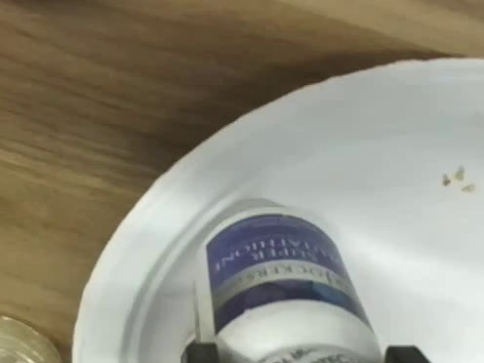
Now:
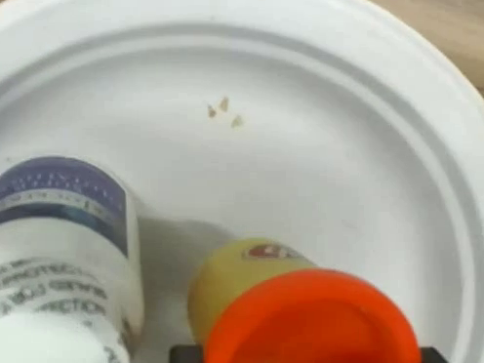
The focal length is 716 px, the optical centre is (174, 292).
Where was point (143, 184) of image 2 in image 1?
[370, 240]
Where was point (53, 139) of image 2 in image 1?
[294, 198]
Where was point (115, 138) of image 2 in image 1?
[351, 199]
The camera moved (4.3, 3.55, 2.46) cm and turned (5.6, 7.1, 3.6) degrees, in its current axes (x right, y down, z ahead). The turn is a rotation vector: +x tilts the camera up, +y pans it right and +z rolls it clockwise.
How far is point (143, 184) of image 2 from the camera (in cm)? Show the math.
Match in image 1: (370, 240)
Lens distortion: small
Corrected for the turn = (370, 240) rotated by (-5.6, -7.1, -3.6) degrees = (276, 301)
Parallax in x = 276 − 143 = 133 px
Pixels from centre = 276 − 174 = 102 px
Depth = (focal length × move right − pixels from centre × move ahead) ÷ parallax = (716 × 4.3 − 102 × 2.46) ÷ 133 = (3078.8 − 250.92) ÷ 133 = 2827.88 ÷ 133 = 21.3 cm
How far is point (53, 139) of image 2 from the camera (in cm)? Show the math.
Match in image 1: (294, 198)
Lens distortion: small
Corrected for the turn = (294, 198) rotated by (-5.6, -7.1, -3.6) degrees = (200, 265)
Parallax in x = 200 − 53 = 147 px
Pixels from centre = 200 − 174 = 26 px
Depth = (focal length × move right − pixels from centre × move ahead) ÷ parallax = (716 × 4.3 − 26 × 2.46) ÷ 147 = (3078.8 − 63.96) ÷ 147 = 3014.84 ÷ 147 = 20.5 cm
